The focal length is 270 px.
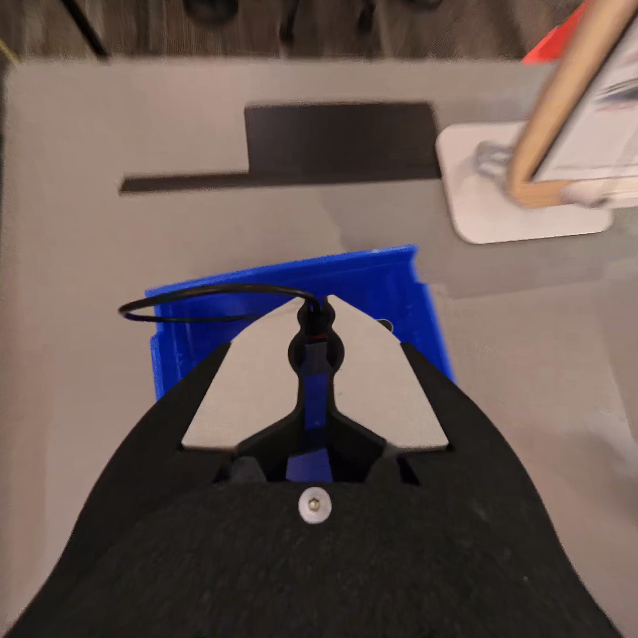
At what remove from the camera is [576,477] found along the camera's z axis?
303 mm

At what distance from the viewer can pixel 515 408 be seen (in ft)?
1.020

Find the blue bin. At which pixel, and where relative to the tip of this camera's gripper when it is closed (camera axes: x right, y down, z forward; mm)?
(348, 272), offset (28, -32, 99)

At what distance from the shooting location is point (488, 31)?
4.438 feet

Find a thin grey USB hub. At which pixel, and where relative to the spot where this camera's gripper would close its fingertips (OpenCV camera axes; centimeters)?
[313, 359], offset (-0.2, 3.2, 0.5)

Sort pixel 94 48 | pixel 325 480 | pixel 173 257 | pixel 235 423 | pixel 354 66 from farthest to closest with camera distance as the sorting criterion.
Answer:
pixel 94 48
pixel 354 66
pixel 173 257
pixel 325 480
pixel 235 423

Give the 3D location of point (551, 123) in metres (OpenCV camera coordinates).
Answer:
(0.150, -0.127, 0.173)

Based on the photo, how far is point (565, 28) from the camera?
3.976 feet

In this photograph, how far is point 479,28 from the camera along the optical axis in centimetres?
134.9

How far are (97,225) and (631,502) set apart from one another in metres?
0.680

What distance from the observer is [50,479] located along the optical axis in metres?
0.257

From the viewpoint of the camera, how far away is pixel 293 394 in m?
0.075

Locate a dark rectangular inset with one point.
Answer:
(338,145)

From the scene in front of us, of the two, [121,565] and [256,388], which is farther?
[256,388]

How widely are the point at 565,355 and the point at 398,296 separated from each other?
248 millimetres

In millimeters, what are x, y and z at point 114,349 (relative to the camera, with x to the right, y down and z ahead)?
(-215, 32, 281)

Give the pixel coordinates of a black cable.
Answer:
[205,290]

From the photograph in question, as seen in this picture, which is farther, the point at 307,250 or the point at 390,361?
the point at 307,250

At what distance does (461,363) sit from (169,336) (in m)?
0.305

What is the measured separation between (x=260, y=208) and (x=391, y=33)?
163.5 cm

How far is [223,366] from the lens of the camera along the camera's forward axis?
0.278 ft
